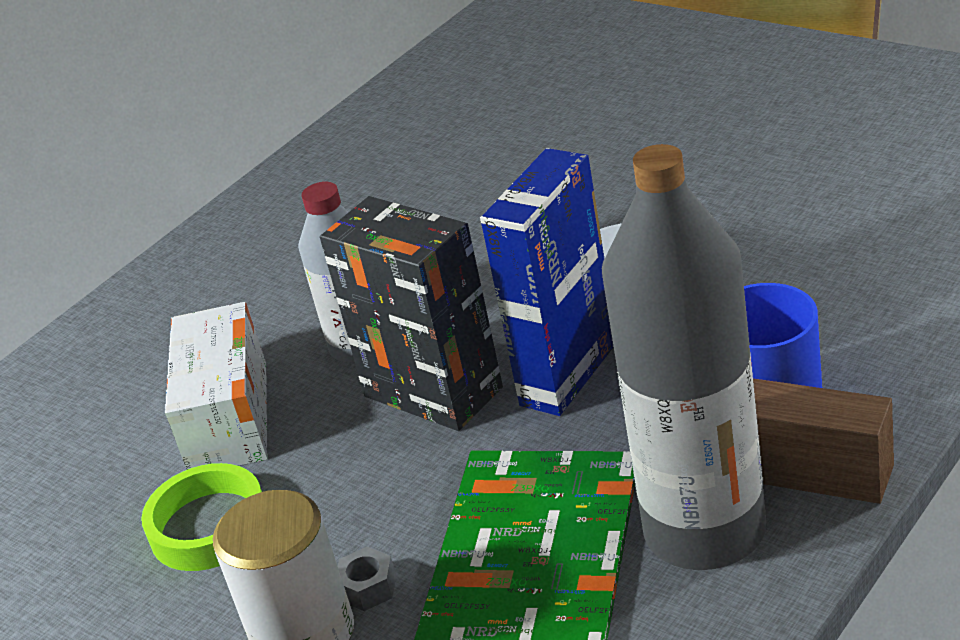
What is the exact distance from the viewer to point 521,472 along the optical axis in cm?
122.7

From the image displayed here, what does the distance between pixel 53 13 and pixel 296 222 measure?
263.3 centimetres

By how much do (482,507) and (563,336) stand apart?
153 millimetres

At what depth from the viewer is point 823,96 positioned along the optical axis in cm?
160.4

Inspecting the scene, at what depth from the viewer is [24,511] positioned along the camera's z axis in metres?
1.308

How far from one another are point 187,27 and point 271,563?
290.8cm

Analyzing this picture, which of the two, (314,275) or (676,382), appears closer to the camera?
(676,382)

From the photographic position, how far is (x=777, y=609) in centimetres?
108.8

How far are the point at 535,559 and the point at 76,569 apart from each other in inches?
14.20

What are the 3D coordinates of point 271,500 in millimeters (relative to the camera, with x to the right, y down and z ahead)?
(-141, 122, 1098)

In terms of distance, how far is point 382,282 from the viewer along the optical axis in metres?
1.236

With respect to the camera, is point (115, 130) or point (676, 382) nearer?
point (676, 382)

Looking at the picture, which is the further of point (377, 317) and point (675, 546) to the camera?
point (377, 317)

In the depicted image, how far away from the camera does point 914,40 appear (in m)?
3.147

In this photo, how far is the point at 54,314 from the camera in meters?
2.904

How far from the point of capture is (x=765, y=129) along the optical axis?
1.573 metres

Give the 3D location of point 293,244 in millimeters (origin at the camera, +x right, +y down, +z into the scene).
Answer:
(-179, -73, 1557)
